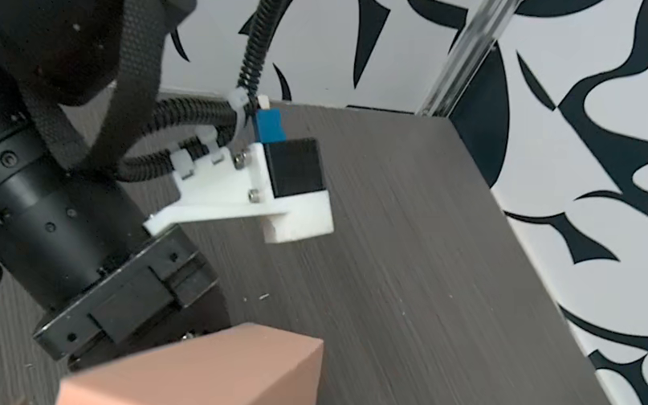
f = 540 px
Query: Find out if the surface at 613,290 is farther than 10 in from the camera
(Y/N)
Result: Y.
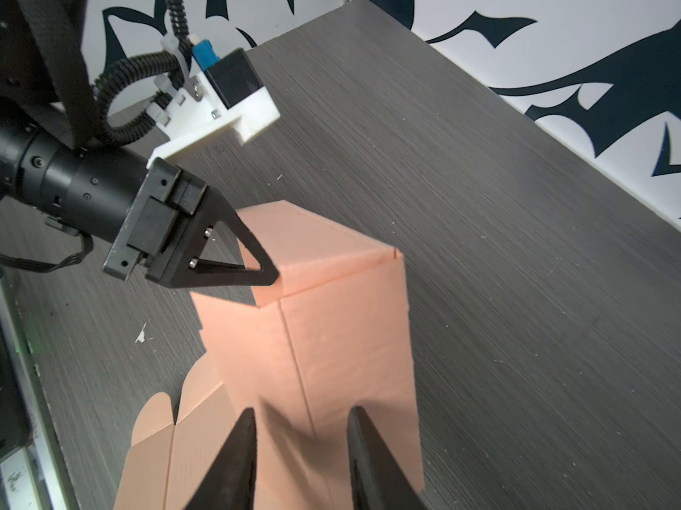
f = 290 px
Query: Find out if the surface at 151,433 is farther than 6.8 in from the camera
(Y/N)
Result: Y.
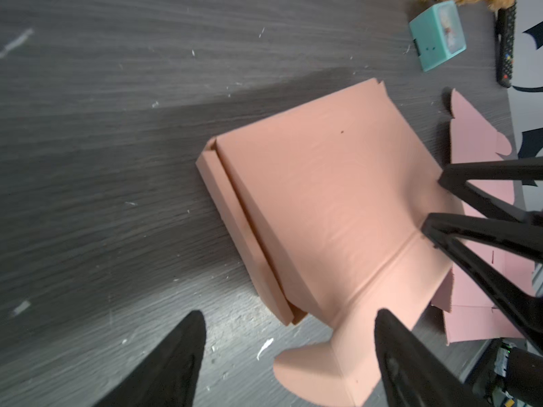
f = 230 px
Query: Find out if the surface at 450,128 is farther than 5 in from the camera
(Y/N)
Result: Y.
